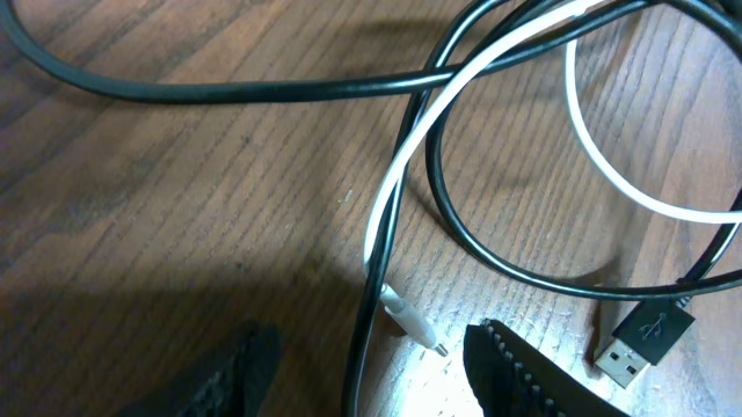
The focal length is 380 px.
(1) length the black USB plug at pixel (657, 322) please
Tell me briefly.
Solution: Best guess, 3.3 centimetres.
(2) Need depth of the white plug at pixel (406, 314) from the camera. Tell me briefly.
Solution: The camera is 11.1 centimetres from the white plug at pixel (406, 314).
